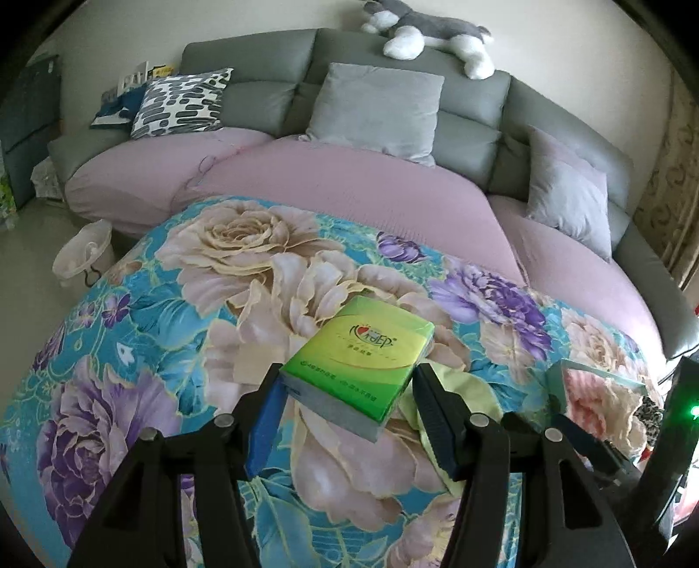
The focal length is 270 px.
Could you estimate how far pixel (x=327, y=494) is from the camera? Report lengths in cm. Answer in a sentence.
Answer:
In this image, the depth of pixel (x=327, y=494) is roughly 16.3 cm.
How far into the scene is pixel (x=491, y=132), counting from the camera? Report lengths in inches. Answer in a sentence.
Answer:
The range from the camera to pixel (x=491, y=132) is 29.2 in.
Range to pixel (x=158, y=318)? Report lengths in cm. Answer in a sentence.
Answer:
Pixel (x=158, y=318) appears at a camera distance of 22.4 cm.
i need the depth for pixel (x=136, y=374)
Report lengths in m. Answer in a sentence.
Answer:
The z-distance from the camera to pixel (x=136, y=374) is 0.184 m.
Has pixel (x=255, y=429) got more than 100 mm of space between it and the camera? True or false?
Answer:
False
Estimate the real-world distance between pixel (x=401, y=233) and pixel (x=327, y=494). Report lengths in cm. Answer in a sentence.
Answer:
A straight line from pixel (x=401, y=233) to pixel (x=327, y=494) would be 37.8 cm long.
